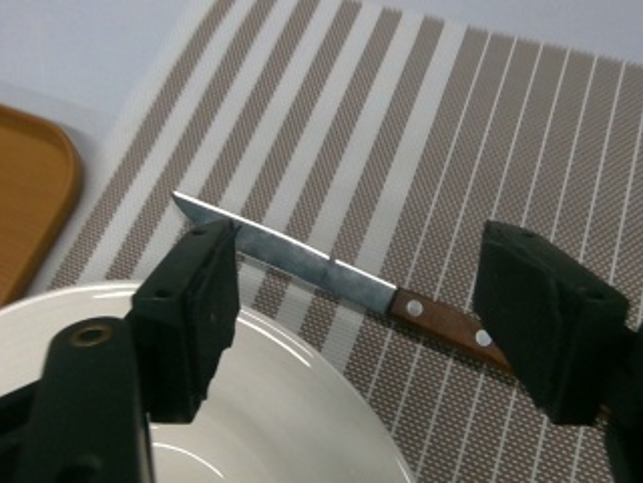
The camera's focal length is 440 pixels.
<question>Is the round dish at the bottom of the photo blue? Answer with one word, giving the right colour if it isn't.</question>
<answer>White</answer>
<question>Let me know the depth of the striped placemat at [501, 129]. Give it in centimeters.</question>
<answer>20.2 cm.</answer>
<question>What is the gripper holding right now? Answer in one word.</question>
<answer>Nothing</answer>
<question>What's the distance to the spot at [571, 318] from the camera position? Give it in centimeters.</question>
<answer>7.3 cm.</answer>
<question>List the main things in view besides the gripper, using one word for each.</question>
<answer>Knife, plate, placemat, tray</answer>
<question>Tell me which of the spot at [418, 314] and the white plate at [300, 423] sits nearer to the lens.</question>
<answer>The white plate at [300, 423].</answer>
